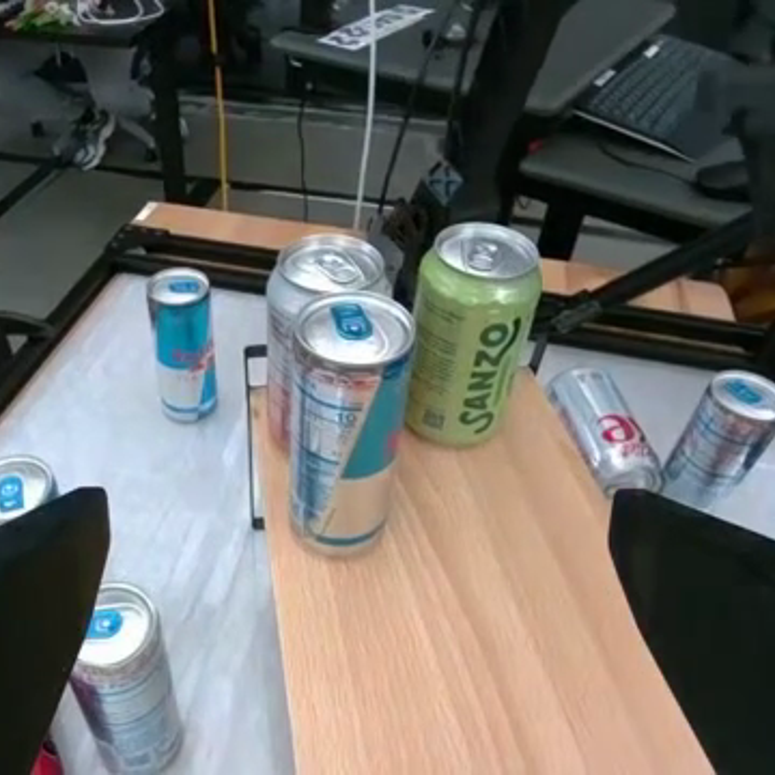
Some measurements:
[request] Does the silver-blue can near (345, 420) span less than 4.2 inches in width? Return a boolean.
[reply] True
[request] Measured from the camera's view, what's the offset of the green can near (476, 334) from the silver can near (323, 302) in left/right, up/down and forward/back? Measure in inches. A rough figure will do.
[reply] right: 3, down: 0, forward: 2
[request] In terms of the image's left and right, which way does the silver-blue can near (345, 420) go to reach the green can near (476, 334)?
[reply] right
[request] Relative to where the silver can near (323, 302) is in the frame, is the silver-blue can near (345, 420) up or down?
[reply] down
